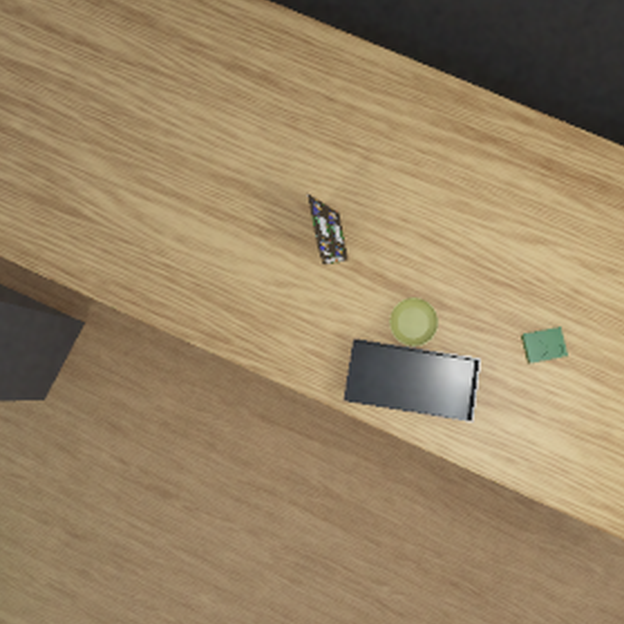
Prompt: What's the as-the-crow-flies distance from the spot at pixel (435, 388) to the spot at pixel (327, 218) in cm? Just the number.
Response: 36

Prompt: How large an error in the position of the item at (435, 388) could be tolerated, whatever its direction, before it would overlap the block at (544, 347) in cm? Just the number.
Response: 9

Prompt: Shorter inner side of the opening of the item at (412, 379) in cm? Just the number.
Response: 11

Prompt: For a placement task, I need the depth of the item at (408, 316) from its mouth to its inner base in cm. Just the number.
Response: 2

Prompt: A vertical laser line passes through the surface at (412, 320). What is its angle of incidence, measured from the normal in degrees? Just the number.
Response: 1

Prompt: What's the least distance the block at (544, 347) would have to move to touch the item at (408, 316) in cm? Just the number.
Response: 16

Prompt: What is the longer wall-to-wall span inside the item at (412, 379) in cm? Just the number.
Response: 22

